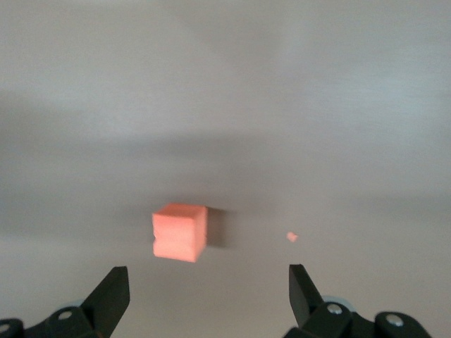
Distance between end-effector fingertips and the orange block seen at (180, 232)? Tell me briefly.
It measures 0.208 metres.
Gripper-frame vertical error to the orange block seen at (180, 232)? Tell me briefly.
Move the gripper 0.047 metres down.
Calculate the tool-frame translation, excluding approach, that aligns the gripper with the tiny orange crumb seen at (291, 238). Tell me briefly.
The gripper should go 0.107 metres right and 0.068 metres down.
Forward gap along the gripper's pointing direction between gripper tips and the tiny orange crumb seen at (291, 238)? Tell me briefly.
The tiny orange crumb seen at (291, 238) is 0.230 metres ahead.
